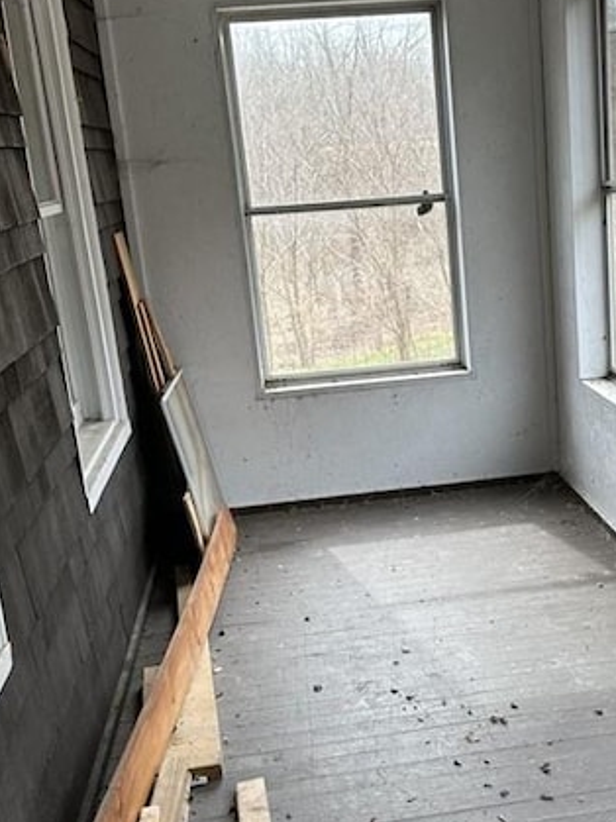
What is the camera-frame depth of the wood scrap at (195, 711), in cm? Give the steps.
Edges: (204, 649), (221, 775)
Physical span across the view ~ 36.1 cm
Apparent span = sqrt((221 - 204)**2 + (775 - 649)**2) = 127 px
Focal length ~ 1080 px
Distance from the camera = focal length * physical span / apparent span = 1080 * 36.1 / 127 = 307.0 cm
